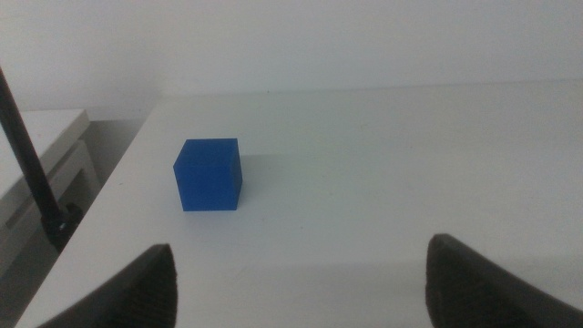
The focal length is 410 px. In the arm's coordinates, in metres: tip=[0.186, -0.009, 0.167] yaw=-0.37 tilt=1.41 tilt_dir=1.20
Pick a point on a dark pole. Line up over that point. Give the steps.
Dark pole: pixel (32, 173)
Spot straight below the gripper: below the image
Gap right in the image ≈ -0.258 m
Gap up in the image ≈ 0.261 m
Image right, in the arm's axes = (cos(yaw), sin(yaw)) = (cos(-0.37), sin(-0.37)) = (0.932, -0.362)
Image up, in the arm's axes = (-sin(yaw), cos(yaw)) = (0.362, 0.932)
Move = gap right * image right + gap up * image up = -0.258 * (0.932, -0.362) + 0.261 * (0.362, 0.932) = (-0.146, 0.337) m
New position = tip + move = (0.186, -0.009) + (-0.146, 0.337) = (0.040, 0.328) m
Distance to move = sqrt((-0.146)^2 + 0.337^2) = 0.367 m
Lined up before the move (within 0.02 m)? 0.367 >= 0.02, so no
